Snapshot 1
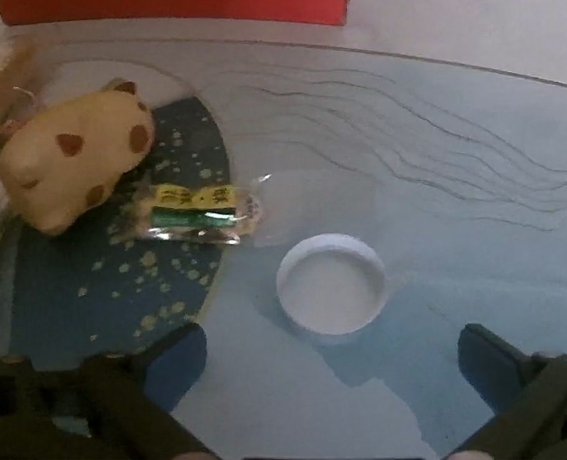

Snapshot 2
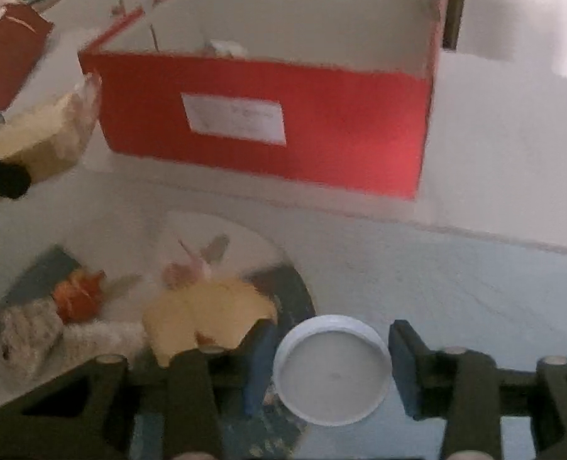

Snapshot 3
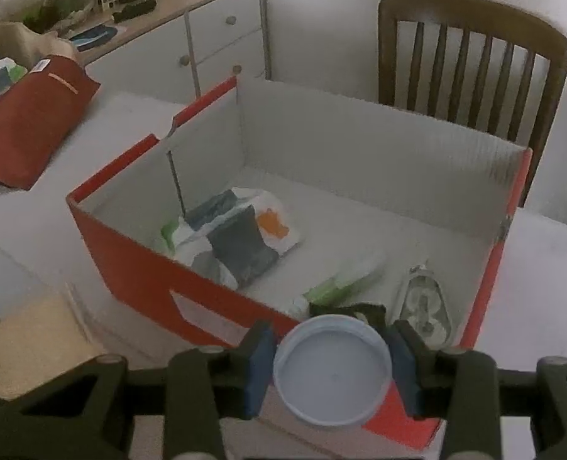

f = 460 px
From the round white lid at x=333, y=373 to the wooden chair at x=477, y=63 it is one hundred four centimetres.
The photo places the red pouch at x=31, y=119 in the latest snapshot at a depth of fifty-six centimetres.
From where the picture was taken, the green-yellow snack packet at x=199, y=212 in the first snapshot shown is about eighteen centimetres away.
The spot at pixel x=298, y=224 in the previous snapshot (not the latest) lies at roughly thirty-four centimetres from the camera.
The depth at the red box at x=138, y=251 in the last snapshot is twenty-eight centimetres.
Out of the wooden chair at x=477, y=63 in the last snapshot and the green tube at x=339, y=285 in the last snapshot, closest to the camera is the green tube.
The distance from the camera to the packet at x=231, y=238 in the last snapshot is thirty-seven centimetres.
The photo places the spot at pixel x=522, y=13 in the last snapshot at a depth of eighty-two centimetres.
